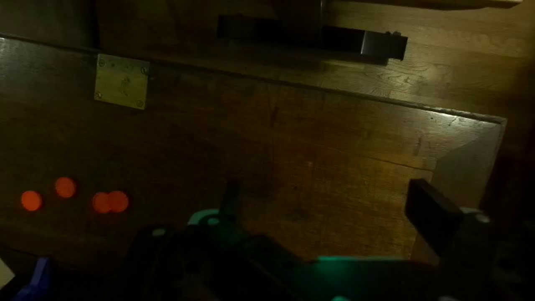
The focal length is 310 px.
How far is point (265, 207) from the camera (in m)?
0.420
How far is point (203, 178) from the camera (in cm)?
43.0
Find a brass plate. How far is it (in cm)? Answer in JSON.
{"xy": [121, 81], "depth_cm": 43.0}
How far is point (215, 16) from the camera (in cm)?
112.3
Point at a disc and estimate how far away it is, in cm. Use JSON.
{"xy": [65, 187], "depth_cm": 47.0}
